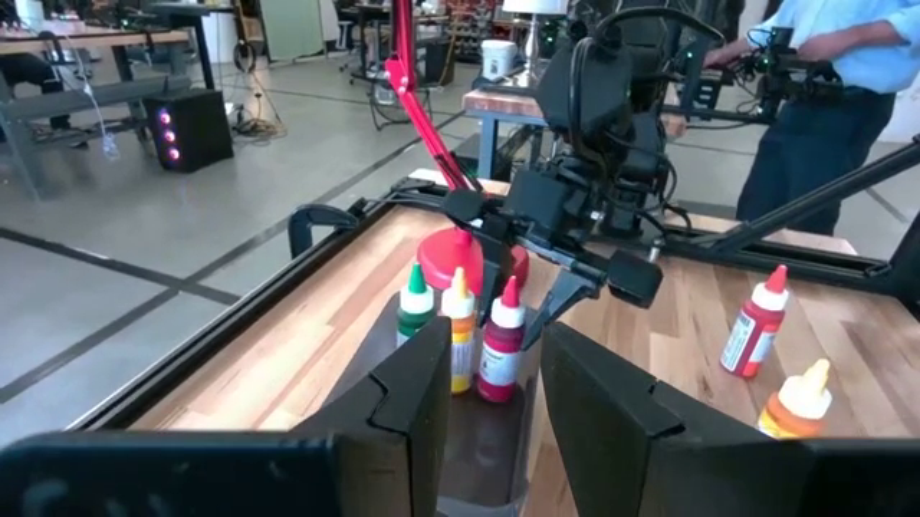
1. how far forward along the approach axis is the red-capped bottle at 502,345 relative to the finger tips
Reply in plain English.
Something like 24.2cm.
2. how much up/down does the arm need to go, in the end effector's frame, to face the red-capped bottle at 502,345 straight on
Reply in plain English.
14.0cm down in the wrist view.
